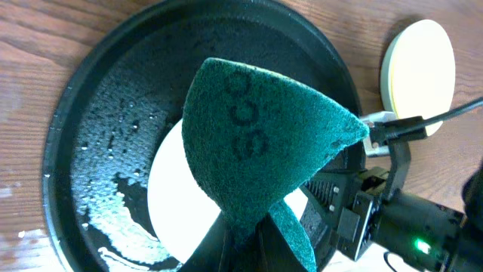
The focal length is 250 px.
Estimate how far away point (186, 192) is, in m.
0.24
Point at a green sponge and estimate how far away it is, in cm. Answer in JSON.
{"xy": [267, 129], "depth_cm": 7.6}
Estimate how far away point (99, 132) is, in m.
0.21
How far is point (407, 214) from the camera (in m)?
0.20
